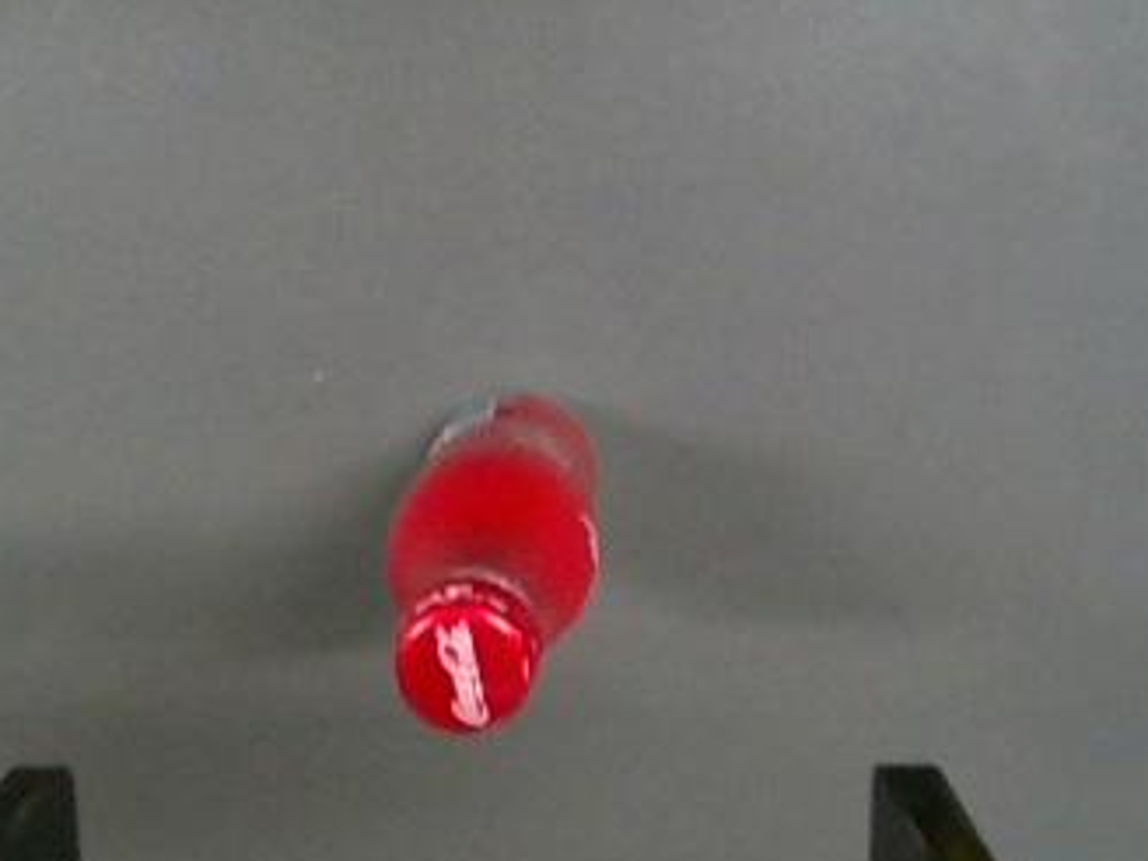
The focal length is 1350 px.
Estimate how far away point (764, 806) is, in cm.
44.9
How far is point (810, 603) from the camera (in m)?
0.44
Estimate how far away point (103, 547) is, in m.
0.44
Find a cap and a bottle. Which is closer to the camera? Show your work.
Cap: at (470, 642), depth ≈ 25.5 cm
Bottle: at (495, 537), depth ≈ 29.1 cm
Comparison: 25.5 < 29.1
Closer: cap
